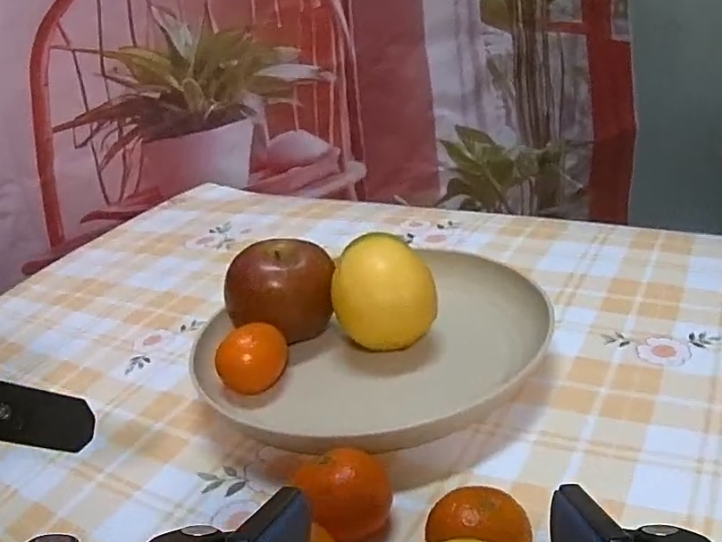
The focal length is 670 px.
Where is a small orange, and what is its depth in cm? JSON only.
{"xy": [473, 510], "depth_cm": 22.9}
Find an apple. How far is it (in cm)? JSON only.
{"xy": [280, 280], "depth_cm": 36.0}
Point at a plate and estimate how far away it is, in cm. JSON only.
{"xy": [339, 393], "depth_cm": 34.5}
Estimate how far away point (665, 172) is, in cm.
151.5
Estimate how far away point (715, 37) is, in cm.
137.6
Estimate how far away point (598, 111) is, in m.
1.022
